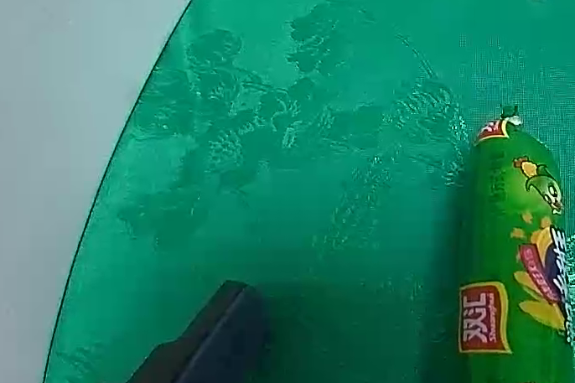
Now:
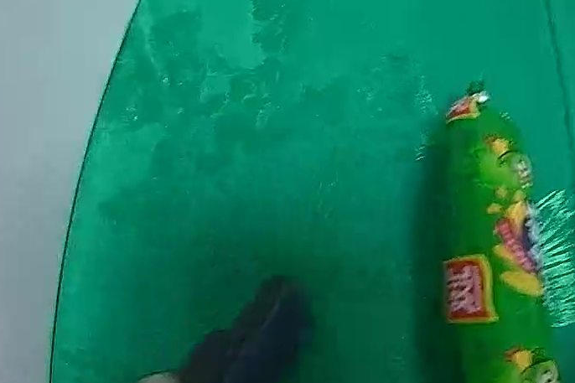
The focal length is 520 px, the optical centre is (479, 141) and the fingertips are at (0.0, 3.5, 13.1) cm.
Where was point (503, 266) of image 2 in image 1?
[522, 295]
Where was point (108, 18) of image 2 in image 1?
[147, 29]
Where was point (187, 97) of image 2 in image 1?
[217, 111]
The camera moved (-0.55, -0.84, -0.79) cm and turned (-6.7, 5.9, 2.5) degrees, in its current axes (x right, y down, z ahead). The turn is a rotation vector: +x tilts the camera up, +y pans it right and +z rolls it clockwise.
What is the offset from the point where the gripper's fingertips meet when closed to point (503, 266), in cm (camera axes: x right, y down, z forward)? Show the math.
Same point in image 1: (522, 295)
Lens distortion: small
Without the rotation = (522, 295) rotated by (6.7, -5.9, -2.5) degrees = (473, 230)
Disparity in y = 230 - 266 = -36 px
Pixels from centre = 230 - 141 = 89 px
Depth = (focal length * move down - pixels from centre * move ahead) / disparity = (520 * (-0.84) - 89 * (-0.79)) / (-36) = (-436.8 - (-70.31)) / (-36) = -366.49 / (-36) = 10.2 cm
Right of the camera = (x - centre x) * depth / focal length = (503 - 479) * 10.2 / 520 = 0.5 cm
Down from the camera = (y - centre y) * depth / focal length = (266 - 141) * 10.2 / 520 = 2.5 cm
Offset = (right, down, depth) - fingertips = (0.5, 2.5, 10.2) - (0.0, 3.5, 13.1) = (0.5, -1.0, -2.9) cm
Is that point where the fingertips would close? maybe
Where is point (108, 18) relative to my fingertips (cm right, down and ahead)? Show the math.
Same point in image 1: (147, 29)
Lens distortion: too large to triangulate
Estimated depth ≈ 14.4 cm
Right of the camera ≈ -13.0 cm
Down from the camera ≈ -4.3 cm
Offset = (right, down, depth) - fingertips = (-13.0, -4.3, 14.4) - (0.0, 3.5, 13.1) = (-13.0, -7.8, 1.3) cm
Is that point where the fingertips would close? no
